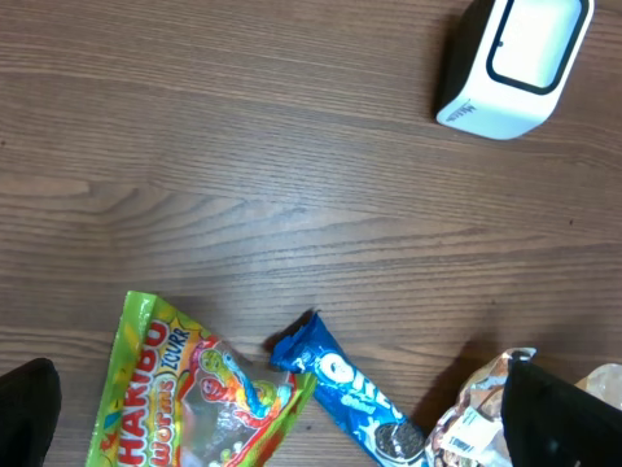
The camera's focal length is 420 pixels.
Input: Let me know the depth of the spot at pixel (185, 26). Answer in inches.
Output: around 14.3 inches
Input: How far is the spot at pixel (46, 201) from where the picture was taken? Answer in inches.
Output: around 12.8 inches
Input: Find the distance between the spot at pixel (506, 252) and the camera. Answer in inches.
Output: around 17.3 inches
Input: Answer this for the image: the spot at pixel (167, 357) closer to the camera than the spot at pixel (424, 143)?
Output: yes
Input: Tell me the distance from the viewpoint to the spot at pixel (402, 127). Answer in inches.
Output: around 16.3 inches
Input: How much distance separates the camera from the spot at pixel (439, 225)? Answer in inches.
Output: around 16.6 inches
